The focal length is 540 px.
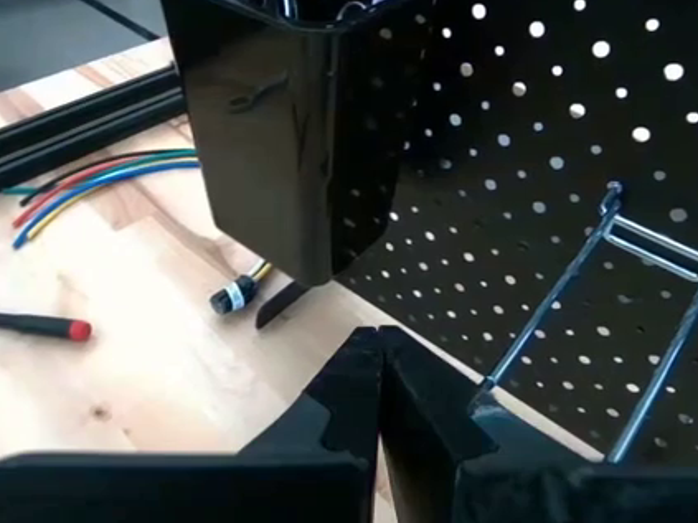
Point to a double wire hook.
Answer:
[672,353]

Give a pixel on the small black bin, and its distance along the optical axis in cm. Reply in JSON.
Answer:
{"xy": [276, 136], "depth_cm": 20.3}

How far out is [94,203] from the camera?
47.9 cm

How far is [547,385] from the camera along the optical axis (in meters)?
0.320

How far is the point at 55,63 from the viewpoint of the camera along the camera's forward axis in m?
2.406

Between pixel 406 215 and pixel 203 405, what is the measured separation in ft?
0.596

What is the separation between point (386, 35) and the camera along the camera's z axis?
18.5 centimetres

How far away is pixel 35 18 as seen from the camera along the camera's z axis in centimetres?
274.1

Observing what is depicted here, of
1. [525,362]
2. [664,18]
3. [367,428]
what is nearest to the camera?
[367,428]

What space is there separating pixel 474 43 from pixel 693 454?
0.232 metres

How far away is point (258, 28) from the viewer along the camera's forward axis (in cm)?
17.3

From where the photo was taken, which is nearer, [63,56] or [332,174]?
[332,174]

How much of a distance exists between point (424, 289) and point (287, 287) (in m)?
0.111

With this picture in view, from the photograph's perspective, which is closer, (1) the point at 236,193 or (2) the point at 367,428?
(2) the point at 367,428

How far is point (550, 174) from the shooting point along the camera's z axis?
24.0 centimetres

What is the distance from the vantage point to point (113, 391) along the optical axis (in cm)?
35.1

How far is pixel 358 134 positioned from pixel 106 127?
1.378 feet

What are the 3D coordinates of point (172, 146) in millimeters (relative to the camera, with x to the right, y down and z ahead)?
(-185, -121, 546)

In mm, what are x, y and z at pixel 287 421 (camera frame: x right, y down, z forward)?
(-8, 20, 65)
